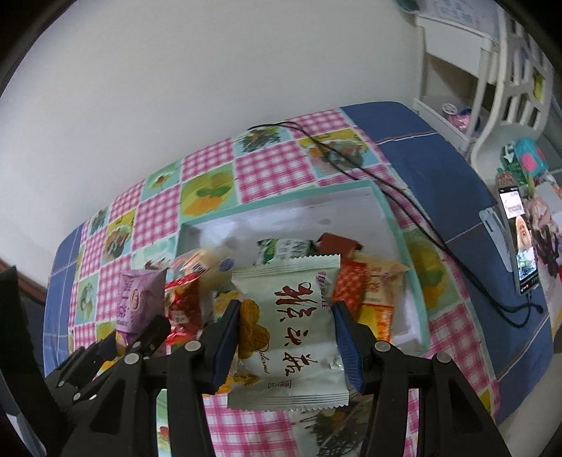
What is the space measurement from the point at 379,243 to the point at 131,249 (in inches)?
16.97

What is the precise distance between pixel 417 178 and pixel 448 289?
0.603 feet

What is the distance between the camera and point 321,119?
1.300ft

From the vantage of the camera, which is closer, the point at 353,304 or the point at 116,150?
the point at 353,304

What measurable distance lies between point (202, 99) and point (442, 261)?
51.2 centimetres

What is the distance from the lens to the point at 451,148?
31.0cm

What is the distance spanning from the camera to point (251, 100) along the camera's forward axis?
378 millimetres

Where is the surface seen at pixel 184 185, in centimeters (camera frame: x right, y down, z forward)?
(-19.9, -12.5, 38.6)

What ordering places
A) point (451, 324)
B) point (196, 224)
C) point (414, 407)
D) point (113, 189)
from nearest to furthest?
point (414, 407) < point (451, 324) < point (196, 224) < point (113, 189)

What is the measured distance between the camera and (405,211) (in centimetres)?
26.3

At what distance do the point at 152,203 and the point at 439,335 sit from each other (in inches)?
21.11

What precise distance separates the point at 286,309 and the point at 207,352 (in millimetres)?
47

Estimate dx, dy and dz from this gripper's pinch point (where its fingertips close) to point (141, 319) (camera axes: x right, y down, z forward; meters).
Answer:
(-0.113, 0.019, 0.006)

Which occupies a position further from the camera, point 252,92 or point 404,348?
point 252,92

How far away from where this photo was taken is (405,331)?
0.199 m

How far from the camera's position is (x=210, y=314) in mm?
228

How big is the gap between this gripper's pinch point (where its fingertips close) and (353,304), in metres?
0.091

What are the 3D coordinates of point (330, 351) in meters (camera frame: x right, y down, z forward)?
(0.024, 0.054, 0.103)

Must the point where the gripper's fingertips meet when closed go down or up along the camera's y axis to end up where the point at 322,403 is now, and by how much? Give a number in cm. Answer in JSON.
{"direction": "down", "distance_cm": 4.3}

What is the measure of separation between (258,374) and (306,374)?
0.025m

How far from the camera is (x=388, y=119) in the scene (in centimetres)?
37.4

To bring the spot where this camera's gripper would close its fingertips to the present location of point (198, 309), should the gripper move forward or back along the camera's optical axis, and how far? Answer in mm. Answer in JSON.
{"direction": "forward", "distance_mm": 98}

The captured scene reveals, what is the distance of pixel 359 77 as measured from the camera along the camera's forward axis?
0.365 meters

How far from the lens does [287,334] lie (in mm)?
104

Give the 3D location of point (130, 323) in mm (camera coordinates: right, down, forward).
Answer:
(-121, 60, 130)

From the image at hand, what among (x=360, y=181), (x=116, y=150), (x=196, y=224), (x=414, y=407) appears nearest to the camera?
(x=414, y=407)

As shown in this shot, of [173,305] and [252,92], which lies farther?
[252,92]
